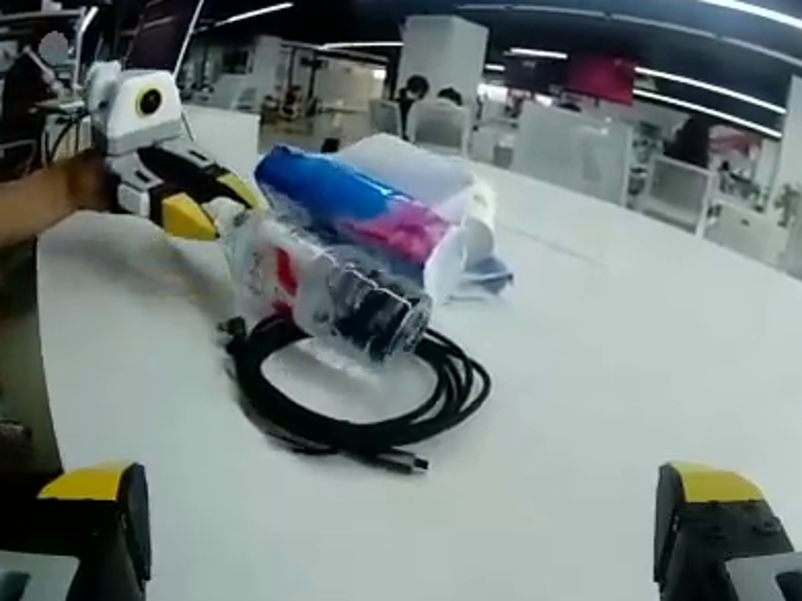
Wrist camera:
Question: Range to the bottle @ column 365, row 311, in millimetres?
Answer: The camera is 231 mm from the bottle @ column 365, row 311.

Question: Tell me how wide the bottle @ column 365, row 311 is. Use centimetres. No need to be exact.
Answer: It measures about 5 cm.

